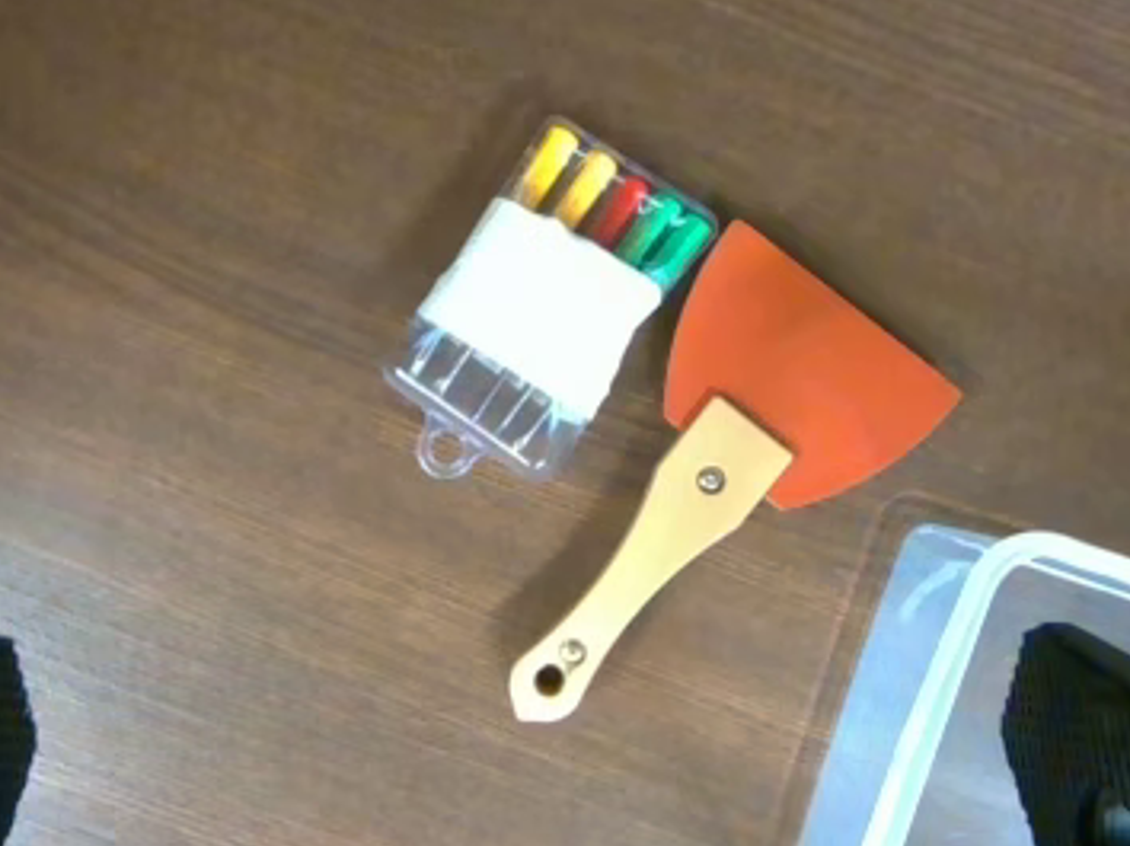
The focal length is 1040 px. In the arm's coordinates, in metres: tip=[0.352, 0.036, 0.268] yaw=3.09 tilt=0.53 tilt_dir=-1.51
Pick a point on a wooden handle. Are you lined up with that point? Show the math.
Wooden handle: pixel (726, 461)
Where the gripper would land: (571, 469)
Gap right in the image ~ 0.053 m
Gap up in the image ~ 0.005 m
Image right, in the arm's axes = (cos(yaw), sin(yaw)) = (cos(3.09), sin(3.09)) = (-0.999, 0.052)
Image up, in the arm's axes = (-sin(yaw), cos(yaw)) = (-0.052, -0.999)
Move = gap right * image right + gap up * image up = 0.053 * (-0.999, 0.052) + 0.005 * (-0.052, -0.999) = (-0.053, -0.002) m
Target = tip + move = (0.352, 0.036) + (-0.053, -0.002) = (0.299, 0.034) m
Length of the move = sqrt((-0.053)**2 + (-0.002)**2) = 0.053 m
Lined up (within 0.02 m)? 0.053 >= 0.02, so no
